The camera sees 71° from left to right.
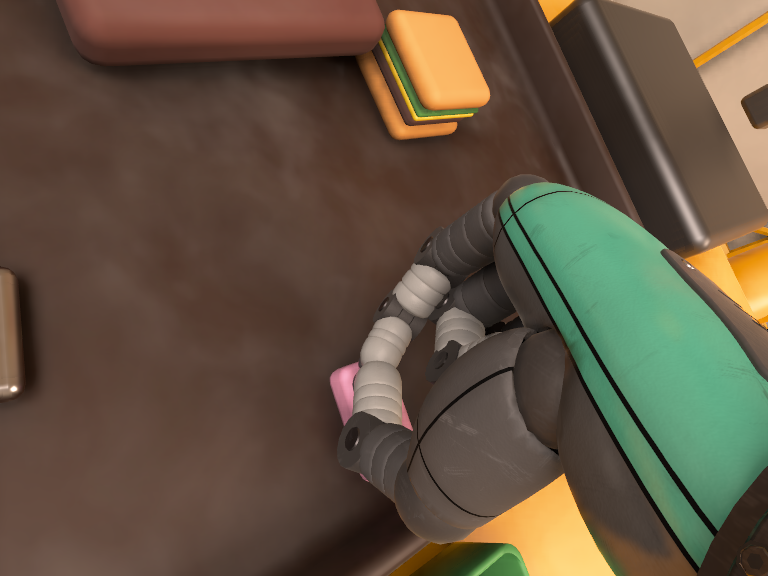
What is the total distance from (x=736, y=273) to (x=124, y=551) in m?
0.538

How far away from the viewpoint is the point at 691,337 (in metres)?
0.082

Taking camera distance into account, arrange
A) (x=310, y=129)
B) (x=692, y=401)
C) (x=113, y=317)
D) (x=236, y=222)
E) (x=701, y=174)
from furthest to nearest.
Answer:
1. (x=701, y=174)
2. (x=310, y=129)
3. (x=236, y=222)
4. (x=113, y=317)
5. (x=692, y=401)

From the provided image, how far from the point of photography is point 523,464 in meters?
0.099

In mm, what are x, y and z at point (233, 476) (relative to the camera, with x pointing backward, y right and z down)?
(-162, -45, 56)

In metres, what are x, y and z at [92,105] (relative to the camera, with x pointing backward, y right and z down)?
(-0.174, -0.093, -0.059)

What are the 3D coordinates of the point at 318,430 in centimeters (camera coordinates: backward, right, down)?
(-18.3, -2.2, 4.8)

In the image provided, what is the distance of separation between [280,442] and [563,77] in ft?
0.883

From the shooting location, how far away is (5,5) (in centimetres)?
16.8

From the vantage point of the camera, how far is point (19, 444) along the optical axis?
135mm

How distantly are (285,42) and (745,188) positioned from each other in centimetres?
34.5

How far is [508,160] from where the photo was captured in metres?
0.303

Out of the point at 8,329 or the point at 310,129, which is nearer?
the point at 8,329

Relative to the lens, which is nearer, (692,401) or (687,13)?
(692,401)

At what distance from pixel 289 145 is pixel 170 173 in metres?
0.051

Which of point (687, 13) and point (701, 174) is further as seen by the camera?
point (687, 13)

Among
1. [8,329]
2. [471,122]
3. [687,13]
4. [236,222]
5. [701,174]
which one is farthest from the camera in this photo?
[687,13]

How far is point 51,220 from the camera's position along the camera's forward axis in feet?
0.510

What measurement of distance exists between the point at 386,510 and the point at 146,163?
0.462ft

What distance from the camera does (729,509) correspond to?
0.065 metres

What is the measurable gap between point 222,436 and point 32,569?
0.054 meters

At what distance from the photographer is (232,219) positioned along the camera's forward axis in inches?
7.47

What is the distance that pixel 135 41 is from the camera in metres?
0.169
